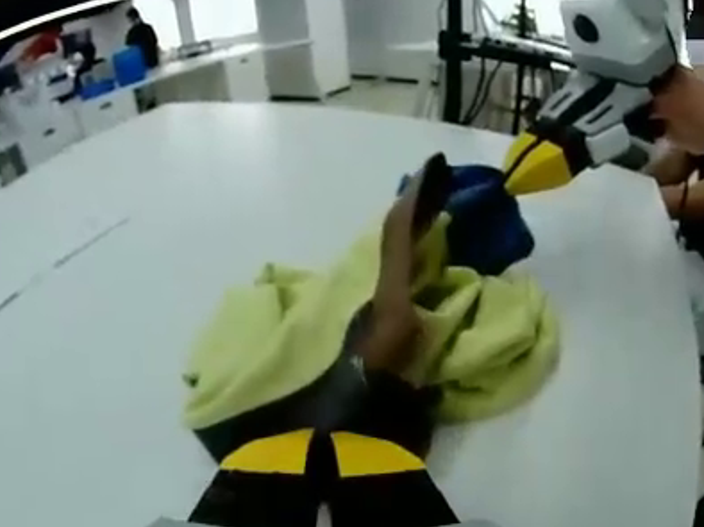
is the camera less than 40 centimetres away from point column 340, row 286
Write 1 for yes and 0 for no. Answer: 1
distance point column 11, row 417 and point column 340, row 286
(in centimetres) A rough figure will do. Write numbers in words. Answer: twenty-five centimetres
Order point column 11, row 417 and point column 476, row 149 by distance to the camera: which is closest? Answer: point column 11, row 417
